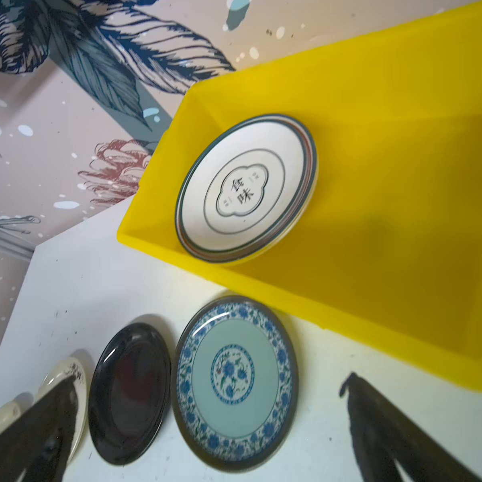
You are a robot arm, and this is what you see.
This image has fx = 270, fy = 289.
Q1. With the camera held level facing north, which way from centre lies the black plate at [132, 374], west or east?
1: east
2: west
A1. 2

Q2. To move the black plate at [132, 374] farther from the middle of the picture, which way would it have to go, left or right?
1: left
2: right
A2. 1

